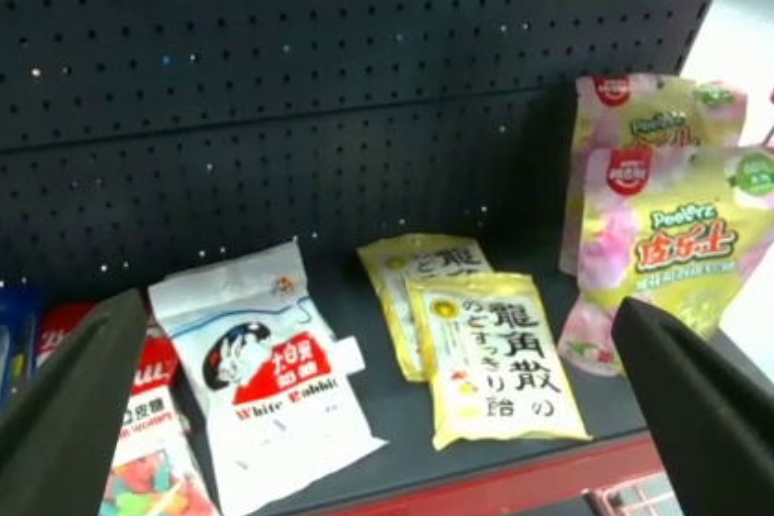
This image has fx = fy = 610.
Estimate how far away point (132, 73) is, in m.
0.473
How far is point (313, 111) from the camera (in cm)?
53.6
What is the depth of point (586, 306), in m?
0.522
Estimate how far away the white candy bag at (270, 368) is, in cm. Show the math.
Actual span ≈ 12.4 cm
Edge pixels: (197, 400), (334, 340)
Apparent span = √((334 − 197)² + (400 − 340)²) = 150 px
Distance = focal length × actual span / apparent span = 610 × 12.4 / 150 = 50.4 cm
